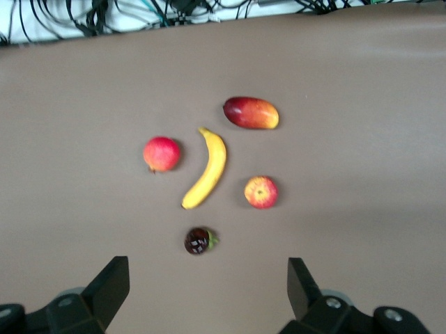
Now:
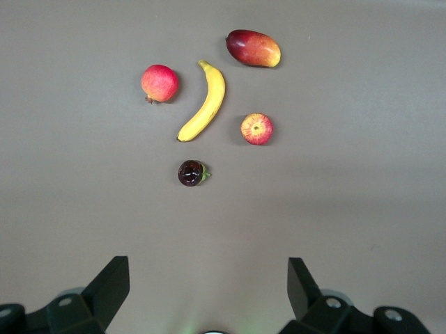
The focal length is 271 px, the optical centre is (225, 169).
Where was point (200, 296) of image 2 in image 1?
out of view
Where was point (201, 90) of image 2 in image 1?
[202, 155]
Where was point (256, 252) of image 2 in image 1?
[273, 323]
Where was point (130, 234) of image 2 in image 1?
[139, 307]
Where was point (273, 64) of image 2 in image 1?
[272, 126]
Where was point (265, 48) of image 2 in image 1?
[262, 112]
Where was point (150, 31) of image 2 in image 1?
[150, 104]
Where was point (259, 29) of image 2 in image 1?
[255, 93]
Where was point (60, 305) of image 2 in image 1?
on the gripper
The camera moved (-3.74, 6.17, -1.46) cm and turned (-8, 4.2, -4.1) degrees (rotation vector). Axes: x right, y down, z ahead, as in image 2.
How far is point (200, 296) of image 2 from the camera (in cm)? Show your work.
Same point in image 1: out of view, so can't triangulate
Depth ≈ 71.5 cm
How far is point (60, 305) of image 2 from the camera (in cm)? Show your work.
Same point in image 1: it moves with the camera, so can't triangulate
Depth ≈ 10.2 cm
